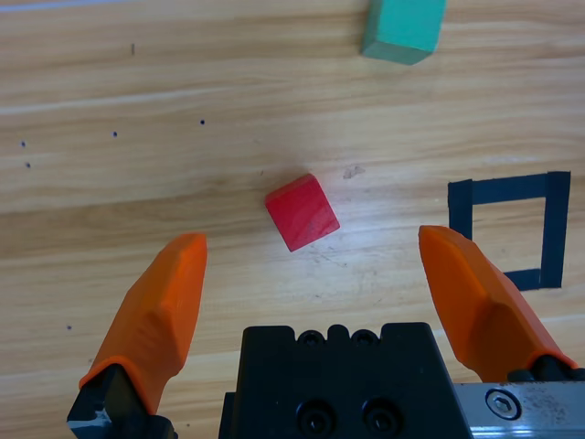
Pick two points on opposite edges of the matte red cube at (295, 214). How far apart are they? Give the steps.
Physical span ≈ 3.9 cm
Opposite edges: (276, 225), (327, 199)
Apparent span = sqrt((327 - 276)^2 + (225 - 199)^2) = 57 px
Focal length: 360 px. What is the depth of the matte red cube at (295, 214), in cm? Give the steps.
Distance = focal length * physical span / apparent span = 360 * 3.9 / 57 = 24.6 cm
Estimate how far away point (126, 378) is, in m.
0.080
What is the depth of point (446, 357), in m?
0.321
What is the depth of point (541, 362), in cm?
8.1
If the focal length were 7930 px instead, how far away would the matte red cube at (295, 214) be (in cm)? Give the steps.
Distance = focal length * physical span / apparent span = 7930 * 3.9 / 57 = 542.6 cm
